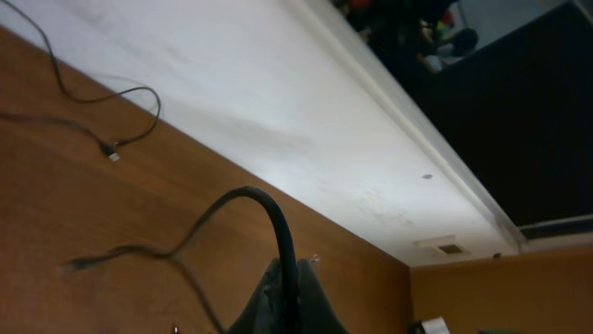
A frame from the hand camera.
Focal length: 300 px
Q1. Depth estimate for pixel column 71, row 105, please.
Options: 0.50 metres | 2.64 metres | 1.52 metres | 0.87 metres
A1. 0.50 metres

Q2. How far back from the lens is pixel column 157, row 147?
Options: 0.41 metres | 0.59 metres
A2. 0.59 metres

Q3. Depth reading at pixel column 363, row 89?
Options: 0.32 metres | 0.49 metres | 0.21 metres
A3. 0.49 metres

